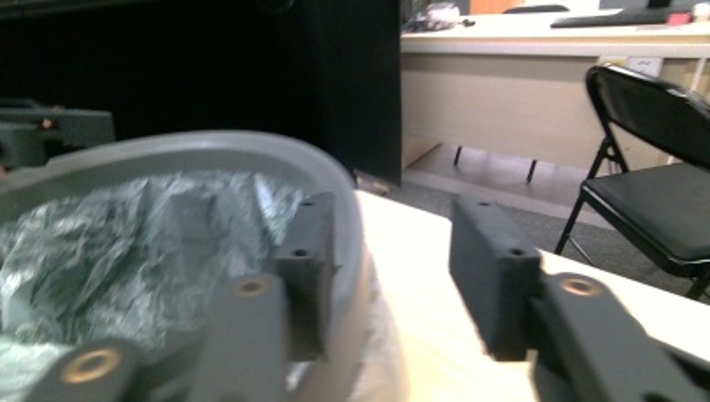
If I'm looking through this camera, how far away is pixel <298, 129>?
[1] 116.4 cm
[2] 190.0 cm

2

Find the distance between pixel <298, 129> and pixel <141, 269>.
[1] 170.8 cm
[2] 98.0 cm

1

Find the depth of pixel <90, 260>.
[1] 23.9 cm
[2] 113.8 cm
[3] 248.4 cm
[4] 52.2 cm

1

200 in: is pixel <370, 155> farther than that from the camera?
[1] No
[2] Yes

1

